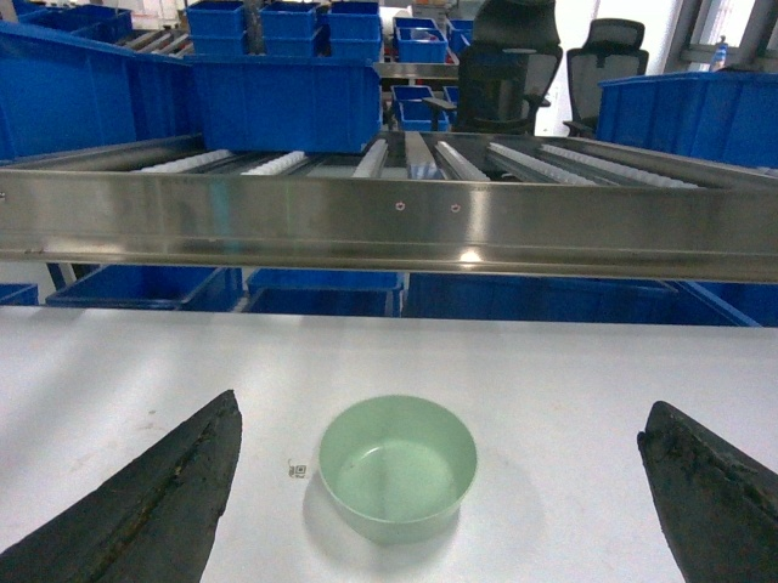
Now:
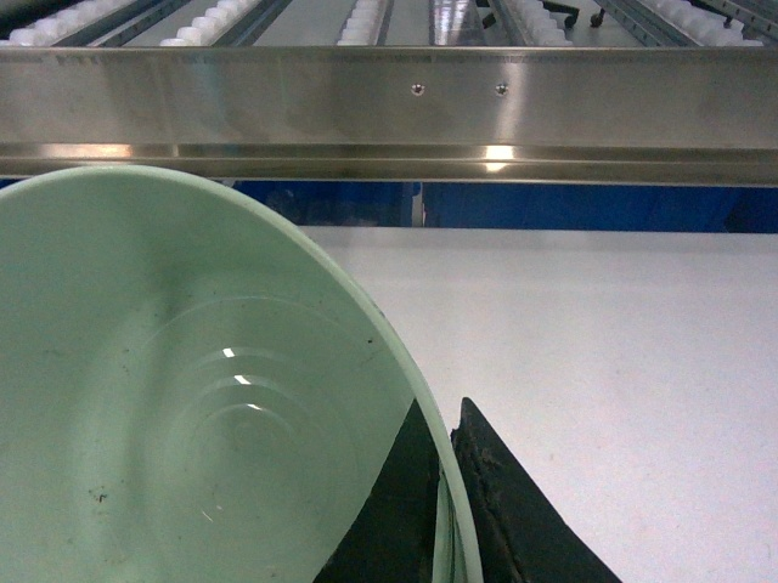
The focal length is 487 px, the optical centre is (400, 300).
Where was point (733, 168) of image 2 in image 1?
[617, 263]
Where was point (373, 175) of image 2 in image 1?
[365, 266]
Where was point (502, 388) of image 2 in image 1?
[464, 417]
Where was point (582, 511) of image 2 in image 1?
[529, 496]
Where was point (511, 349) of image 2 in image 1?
[470, 393]
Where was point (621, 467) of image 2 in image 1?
[559, 467]
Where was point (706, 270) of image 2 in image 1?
[619, 345]
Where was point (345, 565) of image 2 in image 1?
on the gripper
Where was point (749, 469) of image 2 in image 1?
hidden
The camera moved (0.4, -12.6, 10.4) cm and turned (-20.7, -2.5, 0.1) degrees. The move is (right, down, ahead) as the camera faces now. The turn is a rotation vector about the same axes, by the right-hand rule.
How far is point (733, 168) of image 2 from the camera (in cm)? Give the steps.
In image 1: (617, 263)
Lens distortion: small
With the camera's turn undone = (617, 263) rotated by (20.7, 2.5, -0.1) degrees = (667, 69)
Shift in y = 69 - 168 = -99 px
Pixels from centre = 69 - 300 = -231 px
Depth = (focal length × move down - pixels from centre × move ahead) / shift = (487 × (-12.6) - (-231) × 10.4) / (-99) = (-6136.2 - (-2402.4)) / (-99) = -3733.8 / (-99) = 37.7 cm
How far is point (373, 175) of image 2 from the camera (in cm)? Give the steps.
In image 1: (365, 266)
Lens distortion: small
With the camera's turn undone = (365, 266) rotated by (20.7, 2.5, -0.1) degrees = (384, 76)
Shift in y = 76 - 175 = -99 px
Pixels from centre = 76 - 300 = -224 px
Depth = (focal length × move down - pixels from centre × move ahead) / shift = (487 × (-12.6) - (-224) × 10.4) / (-99) = (-6136.2 - (-2329.6)) / (-99) = -3806.6 / (-99) = 38.5 cm
